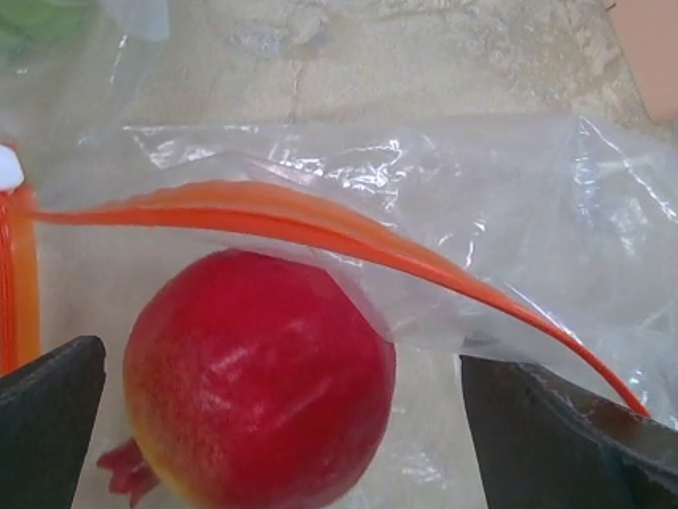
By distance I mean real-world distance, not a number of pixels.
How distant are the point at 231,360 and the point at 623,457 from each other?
87 mm

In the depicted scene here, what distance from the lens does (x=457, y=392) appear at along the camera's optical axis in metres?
0.243

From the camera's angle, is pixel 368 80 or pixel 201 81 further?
pixel 368 80

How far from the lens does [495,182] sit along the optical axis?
0.268m

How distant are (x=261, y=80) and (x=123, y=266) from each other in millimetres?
86

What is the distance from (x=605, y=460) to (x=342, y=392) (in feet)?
0.251

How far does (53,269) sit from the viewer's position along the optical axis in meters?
0.189

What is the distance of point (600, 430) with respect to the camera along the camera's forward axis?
89mm

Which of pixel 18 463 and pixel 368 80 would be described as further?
pixel 368 80

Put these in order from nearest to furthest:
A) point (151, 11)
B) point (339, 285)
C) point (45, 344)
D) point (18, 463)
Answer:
point (18, 463)
point (151, 11)
point (339, 285)
point (45, 344)

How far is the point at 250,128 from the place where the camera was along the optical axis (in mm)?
225

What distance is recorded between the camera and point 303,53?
239 mm

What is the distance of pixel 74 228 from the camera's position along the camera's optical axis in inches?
7.61

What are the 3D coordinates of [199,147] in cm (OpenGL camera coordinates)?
(-4.9, 3.8, -21.5)

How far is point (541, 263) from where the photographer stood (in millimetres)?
270

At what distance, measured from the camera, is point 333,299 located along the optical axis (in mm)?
157

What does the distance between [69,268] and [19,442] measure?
0.097 metres

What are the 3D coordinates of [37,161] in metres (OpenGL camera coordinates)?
(-0.096, 0.030, -0.192)

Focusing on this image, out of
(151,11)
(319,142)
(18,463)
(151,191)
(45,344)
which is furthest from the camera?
(319,142)

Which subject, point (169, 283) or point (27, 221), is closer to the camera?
point (169, 283)

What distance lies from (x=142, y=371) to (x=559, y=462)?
0.321 feet

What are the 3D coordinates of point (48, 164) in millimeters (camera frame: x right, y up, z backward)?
(-93, 29, -193)

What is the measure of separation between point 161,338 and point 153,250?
0.061m
